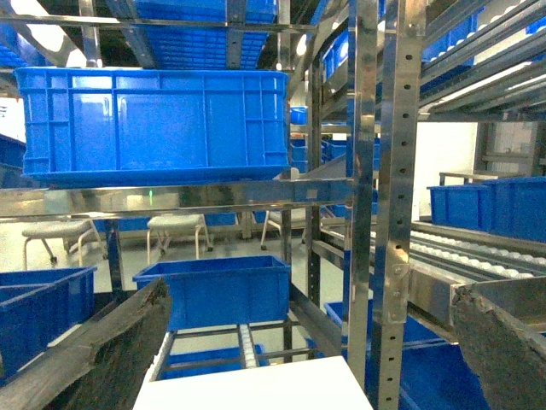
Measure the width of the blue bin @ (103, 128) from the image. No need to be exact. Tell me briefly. About 184 millimeters across.
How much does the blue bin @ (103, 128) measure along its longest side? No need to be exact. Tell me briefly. Around 403 millimeters, longest side.
